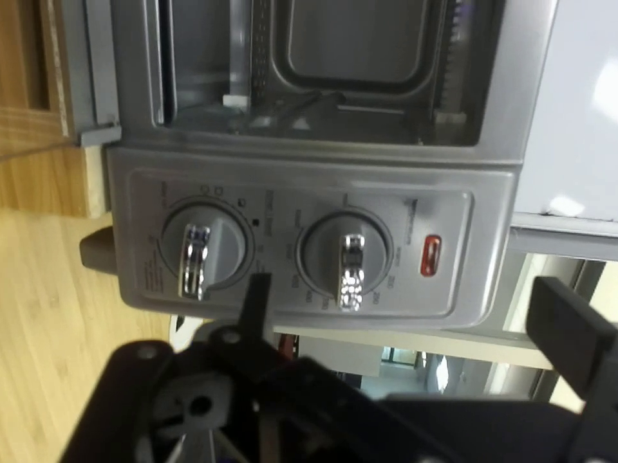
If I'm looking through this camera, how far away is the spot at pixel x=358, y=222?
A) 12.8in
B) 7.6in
B
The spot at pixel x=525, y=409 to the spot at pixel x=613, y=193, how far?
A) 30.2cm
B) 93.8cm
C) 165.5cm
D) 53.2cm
D
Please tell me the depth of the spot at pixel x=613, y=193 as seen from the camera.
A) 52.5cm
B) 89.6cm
A
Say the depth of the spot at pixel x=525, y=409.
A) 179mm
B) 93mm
B
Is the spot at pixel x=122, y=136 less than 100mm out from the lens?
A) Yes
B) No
B
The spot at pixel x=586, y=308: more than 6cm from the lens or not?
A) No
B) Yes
B
